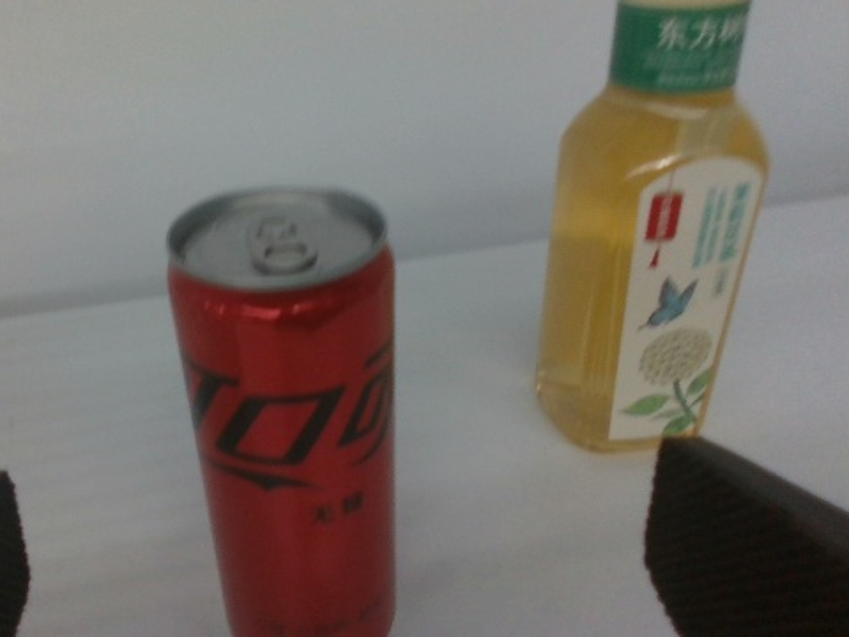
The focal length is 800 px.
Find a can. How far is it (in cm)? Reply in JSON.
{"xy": [287, 441], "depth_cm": 19.6}
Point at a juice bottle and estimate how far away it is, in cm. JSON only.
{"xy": [655, 230], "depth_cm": 27.5}
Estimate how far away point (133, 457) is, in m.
0.356
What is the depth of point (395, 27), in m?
0.450
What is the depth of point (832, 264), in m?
0.446
